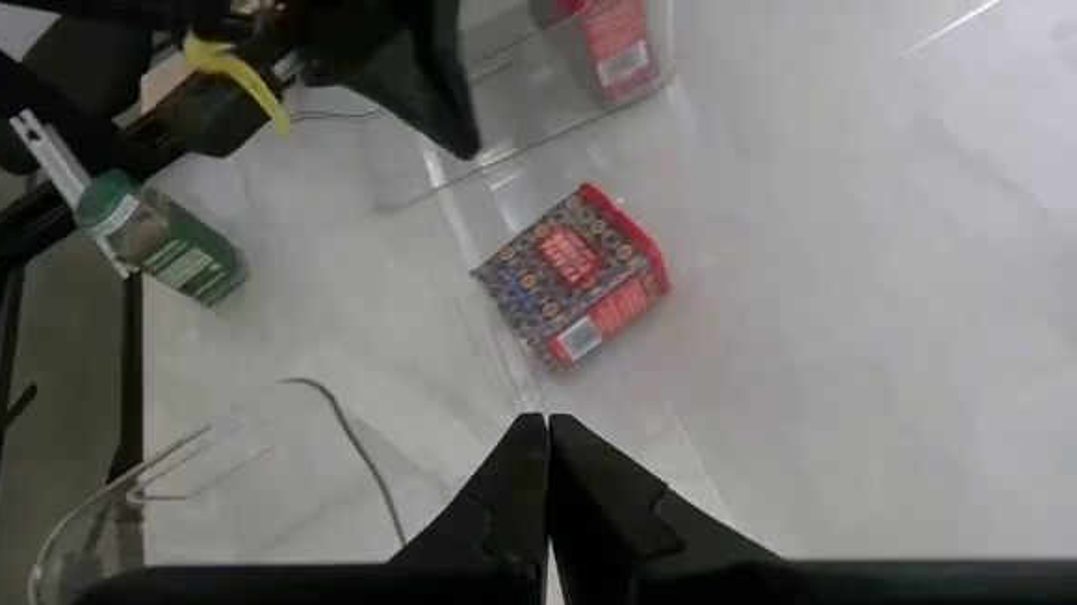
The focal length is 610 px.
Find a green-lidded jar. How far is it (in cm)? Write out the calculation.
Position in the image: (155, 234)
Edges: (143, 267), (182, 209)
Size in pixels = sqrt((182 - 143)**2 + (267 - 209)**2) = 70 px
Real size ~ 4.8 cm
Distance from the camera = focal length * real size / size in pixels = 610 * 4.8 / 70 = 41.8 cm
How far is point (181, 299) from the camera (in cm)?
48.6
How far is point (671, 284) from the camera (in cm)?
32.7
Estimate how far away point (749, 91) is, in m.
0.36
